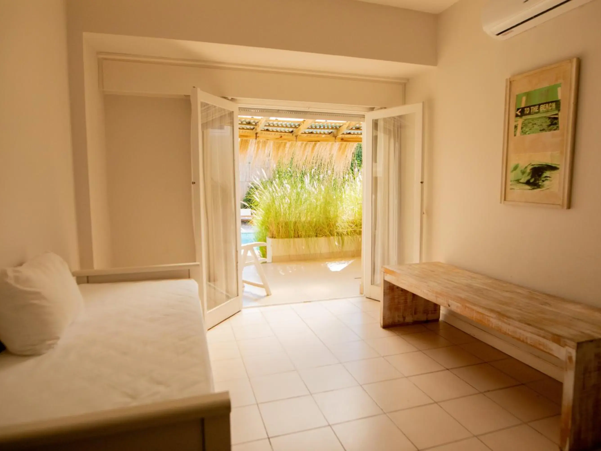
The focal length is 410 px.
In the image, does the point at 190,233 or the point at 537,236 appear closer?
the point at 537,236

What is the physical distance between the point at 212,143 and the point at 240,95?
20.7 inches

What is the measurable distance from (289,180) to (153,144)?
338 cm

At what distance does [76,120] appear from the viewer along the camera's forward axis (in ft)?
10.0

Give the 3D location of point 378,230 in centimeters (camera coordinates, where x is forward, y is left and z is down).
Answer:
(438, -84, 6)

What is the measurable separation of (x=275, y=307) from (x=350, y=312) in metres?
0.79

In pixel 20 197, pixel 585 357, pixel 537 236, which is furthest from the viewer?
pixel 537 236

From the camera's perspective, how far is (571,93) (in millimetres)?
2357

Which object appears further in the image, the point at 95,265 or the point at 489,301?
the point at 95,265

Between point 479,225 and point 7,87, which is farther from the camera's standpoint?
point 479,225

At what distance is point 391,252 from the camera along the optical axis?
4.34 m

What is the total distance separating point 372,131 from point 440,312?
6.39 feet

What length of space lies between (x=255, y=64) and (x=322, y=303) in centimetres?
245

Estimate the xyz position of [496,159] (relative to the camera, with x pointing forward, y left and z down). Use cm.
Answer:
(300, -146, -49)

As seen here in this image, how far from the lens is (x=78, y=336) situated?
1904 mm

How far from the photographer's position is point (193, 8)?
3072 millimetres

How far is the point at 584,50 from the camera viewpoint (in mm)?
2320

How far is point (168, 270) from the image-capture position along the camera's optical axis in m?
3.00

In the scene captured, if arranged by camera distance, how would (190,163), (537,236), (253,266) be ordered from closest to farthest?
(537,236)
(190,163)
(253,266)

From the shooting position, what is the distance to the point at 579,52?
2.35 m

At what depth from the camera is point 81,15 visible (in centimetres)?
292

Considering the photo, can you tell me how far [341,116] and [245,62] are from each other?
121cm

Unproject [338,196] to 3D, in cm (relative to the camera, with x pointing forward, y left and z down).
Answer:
(707, -66, -51)
